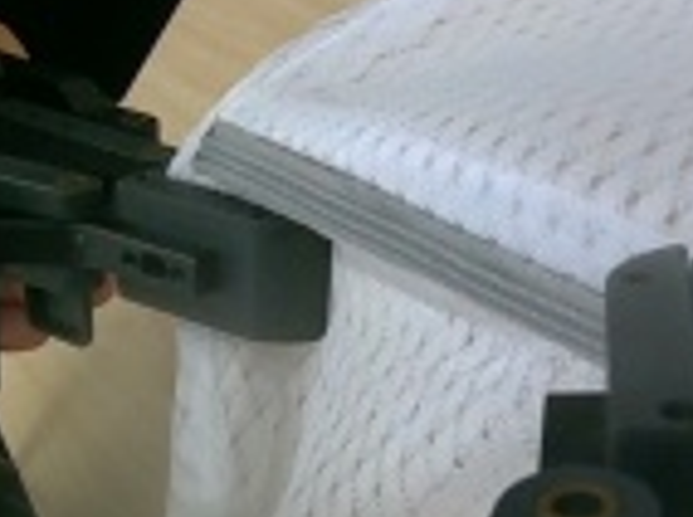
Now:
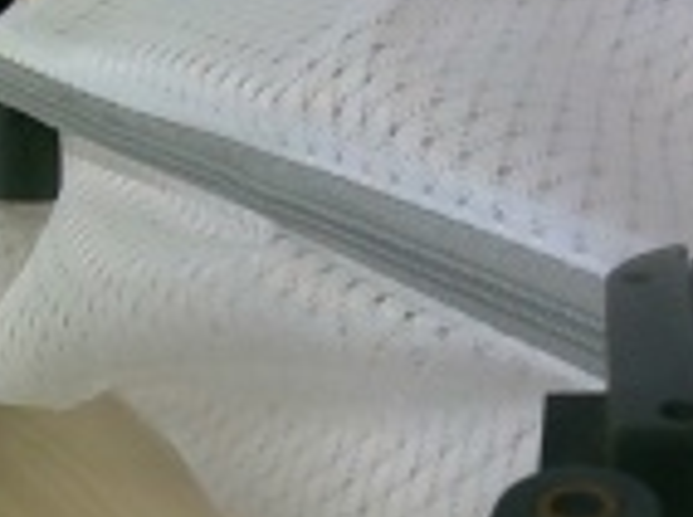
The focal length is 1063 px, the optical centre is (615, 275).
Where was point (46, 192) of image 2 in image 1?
[309, 330]
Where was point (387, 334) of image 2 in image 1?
out of view
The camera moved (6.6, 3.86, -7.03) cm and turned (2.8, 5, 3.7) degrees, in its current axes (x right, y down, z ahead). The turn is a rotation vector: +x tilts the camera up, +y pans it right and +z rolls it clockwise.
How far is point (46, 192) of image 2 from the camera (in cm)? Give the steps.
Match in image 1: (309, 330)
Lens distortion: small
With the camera's turn undone = (309, 330) rotated by (-2.8, -5, -3.7) degrees = (210, 408)
Shift in y = 408 − 192 = 216 px
Pixels from centre = 408 − 275 = 133 px
Depth = (focal length × move down − pixels from centre × move ahead) ÷ shift = (1063 × 3.86 − 133 × (-7.03)) ÷ 216 = (4103.18 − (-934.99)) ÷ 216 = 5038.17 ÷ 216 = 23.3 cm
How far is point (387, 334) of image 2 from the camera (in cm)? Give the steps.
Match in image 1: out of view, so can't triangulate
Depth by eye ≈ 16.7 cm
